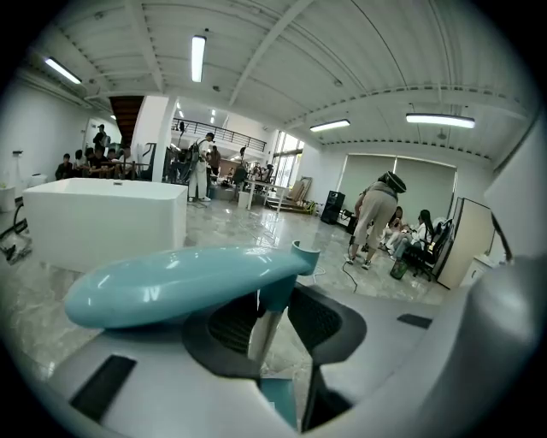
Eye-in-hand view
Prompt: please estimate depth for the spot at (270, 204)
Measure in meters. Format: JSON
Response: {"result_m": 4.27}

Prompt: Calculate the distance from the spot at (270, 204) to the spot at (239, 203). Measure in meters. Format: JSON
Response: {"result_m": 1.21}

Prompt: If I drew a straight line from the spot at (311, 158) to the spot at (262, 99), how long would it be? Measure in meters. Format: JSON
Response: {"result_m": 3.33}

